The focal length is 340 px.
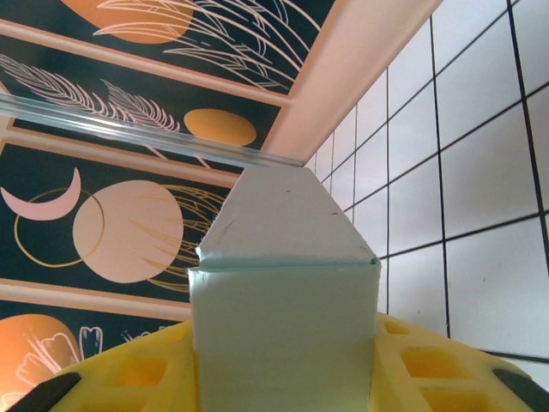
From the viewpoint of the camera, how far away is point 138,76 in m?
0.683

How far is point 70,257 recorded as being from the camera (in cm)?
77.1

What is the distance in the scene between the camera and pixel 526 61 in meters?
0.282

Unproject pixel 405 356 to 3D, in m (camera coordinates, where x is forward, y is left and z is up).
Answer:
(0.069, -0.027, -0.030)

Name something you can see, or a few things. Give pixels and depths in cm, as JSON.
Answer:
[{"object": "paper box", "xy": [283, 335], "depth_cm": 7.4}]

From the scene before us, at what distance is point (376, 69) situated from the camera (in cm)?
56.1

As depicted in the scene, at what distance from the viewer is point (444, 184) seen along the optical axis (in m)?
0.351

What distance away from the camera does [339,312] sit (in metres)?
0.072

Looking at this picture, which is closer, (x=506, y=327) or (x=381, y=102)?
(x=506, y=327)

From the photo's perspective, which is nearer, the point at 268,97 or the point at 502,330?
the point at 502,330

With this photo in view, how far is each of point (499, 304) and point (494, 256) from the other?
0.038 m

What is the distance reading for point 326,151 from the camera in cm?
73.4

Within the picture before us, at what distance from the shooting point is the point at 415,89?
437 mm

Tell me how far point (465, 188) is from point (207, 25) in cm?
45.5

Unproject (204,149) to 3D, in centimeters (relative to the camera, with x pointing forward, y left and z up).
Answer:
(90.4, 18.6, 15.9)

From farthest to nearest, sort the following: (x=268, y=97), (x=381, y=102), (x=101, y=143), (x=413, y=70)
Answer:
1. (x=101, y=143)
2. (x=268, y=97)
3. (x=381, y=102)
4. (x=413, y=70)

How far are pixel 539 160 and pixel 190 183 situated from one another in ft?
2.501

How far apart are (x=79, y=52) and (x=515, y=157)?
71.8 cm
